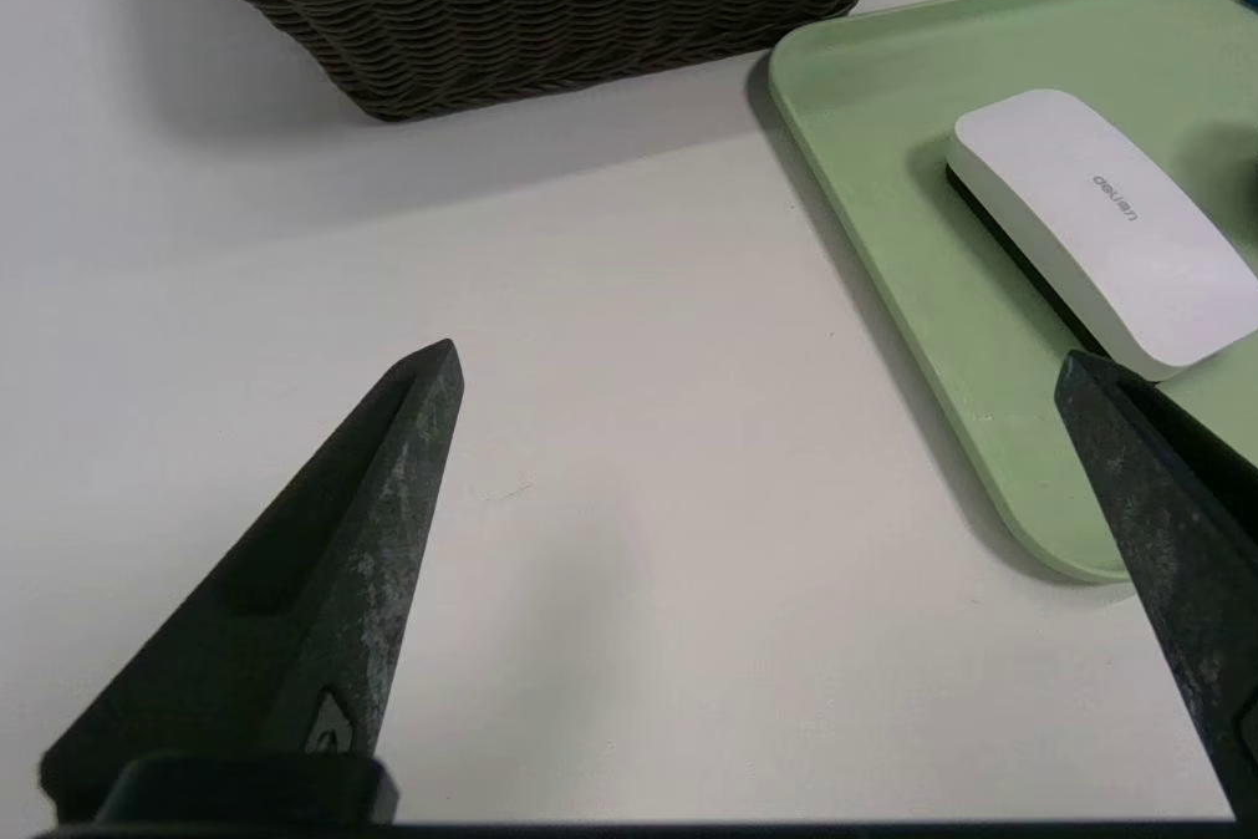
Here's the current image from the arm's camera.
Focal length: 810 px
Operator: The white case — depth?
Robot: 28.7 centimetres.
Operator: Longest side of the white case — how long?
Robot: 12.8 centimetres.
